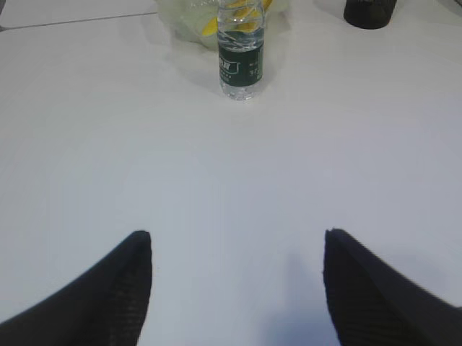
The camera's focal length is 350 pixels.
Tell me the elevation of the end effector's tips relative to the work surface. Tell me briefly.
To bring its tips level with the work surface, the hand must descend 0.227 metres.

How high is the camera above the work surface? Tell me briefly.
The camera is 0.341 metres above the work surface.

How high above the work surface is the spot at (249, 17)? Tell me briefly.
The spot at (249, 17) is 0.122 metres above the work surface.

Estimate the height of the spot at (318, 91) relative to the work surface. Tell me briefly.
Relative to the work surface, the height of the spot at (318, 91) is 0.000 metres.

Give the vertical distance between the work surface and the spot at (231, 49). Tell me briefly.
The spot at (231, 49) is 0.084 metres above the work surface.

